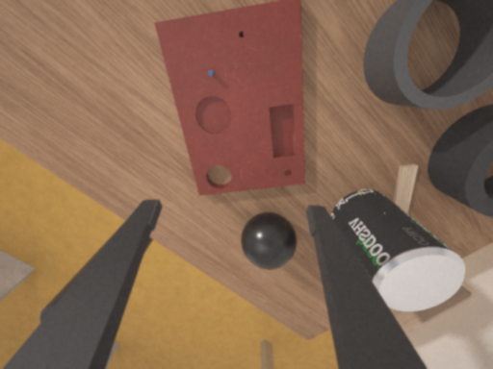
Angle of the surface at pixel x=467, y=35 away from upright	0°
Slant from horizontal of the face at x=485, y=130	90°
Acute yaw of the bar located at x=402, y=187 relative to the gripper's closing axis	80°
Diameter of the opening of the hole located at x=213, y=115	3.7 cm
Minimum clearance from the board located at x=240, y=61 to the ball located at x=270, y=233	2.9 cm
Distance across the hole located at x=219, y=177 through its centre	3.0 cm
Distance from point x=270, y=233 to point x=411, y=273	12.2 cm
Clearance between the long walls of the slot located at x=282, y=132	2.4 cm
